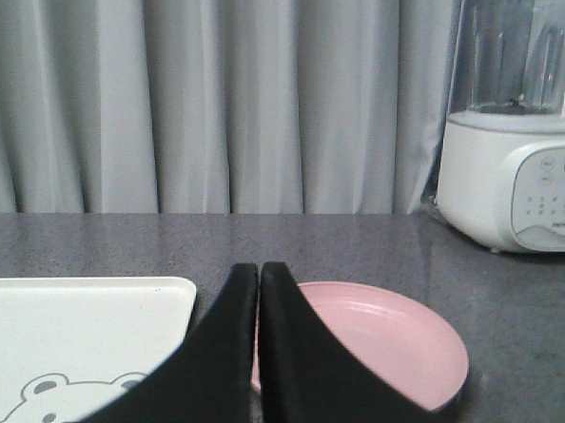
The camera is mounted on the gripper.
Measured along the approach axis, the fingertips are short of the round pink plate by 24.4 cm.
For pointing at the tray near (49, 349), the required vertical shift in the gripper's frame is down.
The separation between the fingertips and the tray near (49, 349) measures 38.2 cm.
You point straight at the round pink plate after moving 13.3 cm to the right and 21.7 cm down.
